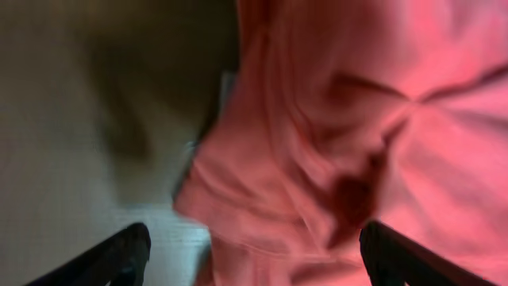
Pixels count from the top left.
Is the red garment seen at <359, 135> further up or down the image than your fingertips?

up

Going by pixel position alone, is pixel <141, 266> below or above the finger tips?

below

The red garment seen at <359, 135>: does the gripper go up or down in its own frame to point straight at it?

up

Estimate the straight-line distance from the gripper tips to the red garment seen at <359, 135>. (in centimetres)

approx. 6.4 cm

